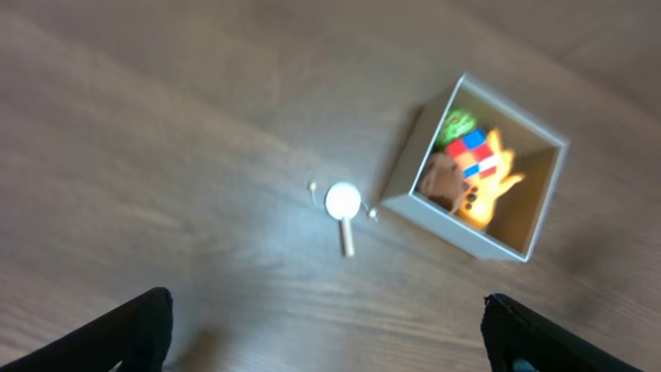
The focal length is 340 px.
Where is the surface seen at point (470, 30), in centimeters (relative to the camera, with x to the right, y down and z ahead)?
(24.7, -27.9, 59.4)

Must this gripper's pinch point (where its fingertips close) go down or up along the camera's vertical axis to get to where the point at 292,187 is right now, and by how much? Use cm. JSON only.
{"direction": "up", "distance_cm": 3.3}

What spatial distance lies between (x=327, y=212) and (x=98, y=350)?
16.62 inches

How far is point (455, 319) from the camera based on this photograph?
50.7cm

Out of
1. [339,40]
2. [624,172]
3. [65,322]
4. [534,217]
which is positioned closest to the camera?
[65,322]

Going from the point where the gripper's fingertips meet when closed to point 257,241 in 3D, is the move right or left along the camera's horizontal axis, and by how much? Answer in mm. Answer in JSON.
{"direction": "left", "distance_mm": 101}

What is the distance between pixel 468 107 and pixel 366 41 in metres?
0.194

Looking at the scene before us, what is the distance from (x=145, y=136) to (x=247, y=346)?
1.016ft

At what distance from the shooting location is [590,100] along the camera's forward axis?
2.074 ft

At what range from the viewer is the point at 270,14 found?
1.686 feet

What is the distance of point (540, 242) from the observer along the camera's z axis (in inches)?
22.08

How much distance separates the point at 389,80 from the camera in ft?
1.781

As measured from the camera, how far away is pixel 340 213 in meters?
0.482

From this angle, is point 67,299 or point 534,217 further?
point 534,217

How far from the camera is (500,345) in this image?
87mm

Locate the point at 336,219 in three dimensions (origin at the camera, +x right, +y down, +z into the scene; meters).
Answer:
(0.006, 0.047, 0.489)

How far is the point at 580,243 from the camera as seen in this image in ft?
1.899

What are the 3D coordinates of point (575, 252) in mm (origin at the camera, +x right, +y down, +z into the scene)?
(421, 113, 573)

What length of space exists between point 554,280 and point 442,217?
291mm

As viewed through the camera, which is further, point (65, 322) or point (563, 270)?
point (563, 270)

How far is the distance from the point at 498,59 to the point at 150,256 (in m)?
0.643

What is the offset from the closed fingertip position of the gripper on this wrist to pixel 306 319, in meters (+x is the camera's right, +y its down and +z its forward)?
(-0.034, 0.148, 0.364)

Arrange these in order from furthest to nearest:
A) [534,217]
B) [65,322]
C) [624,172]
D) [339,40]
1. [624,172]
2. [339,40]
3. [534,217]
4. [65,322]

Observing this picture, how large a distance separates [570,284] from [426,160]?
1.183 feet

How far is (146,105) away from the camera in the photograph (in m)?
0.453

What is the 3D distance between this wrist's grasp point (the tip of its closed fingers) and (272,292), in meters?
0.384

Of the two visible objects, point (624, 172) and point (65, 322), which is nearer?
point (65, 322)
